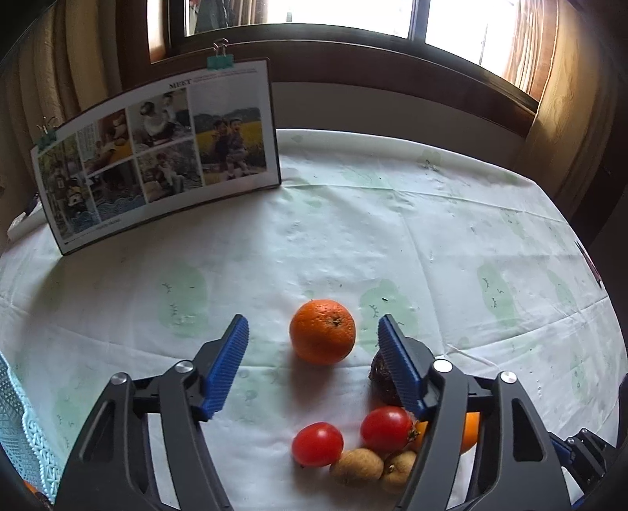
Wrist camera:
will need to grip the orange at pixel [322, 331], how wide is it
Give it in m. 0.038 m
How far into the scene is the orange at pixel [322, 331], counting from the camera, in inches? 4.9 in
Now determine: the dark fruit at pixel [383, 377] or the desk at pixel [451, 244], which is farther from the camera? The desk
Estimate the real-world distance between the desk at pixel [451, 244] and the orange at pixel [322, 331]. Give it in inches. 6.8 in
